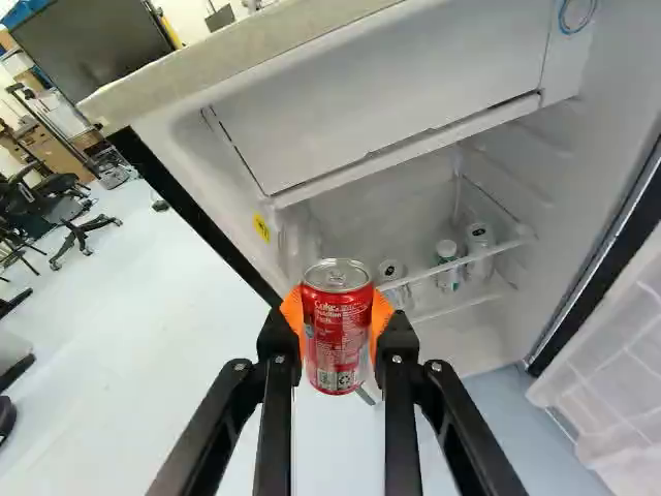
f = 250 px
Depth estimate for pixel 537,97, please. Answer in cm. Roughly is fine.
27
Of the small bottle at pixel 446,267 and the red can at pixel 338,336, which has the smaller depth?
red can
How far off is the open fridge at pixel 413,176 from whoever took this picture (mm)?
615
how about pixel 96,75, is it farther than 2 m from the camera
yes
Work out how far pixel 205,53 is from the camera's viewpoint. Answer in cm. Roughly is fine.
14
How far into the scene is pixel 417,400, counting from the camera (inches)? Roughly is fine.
5
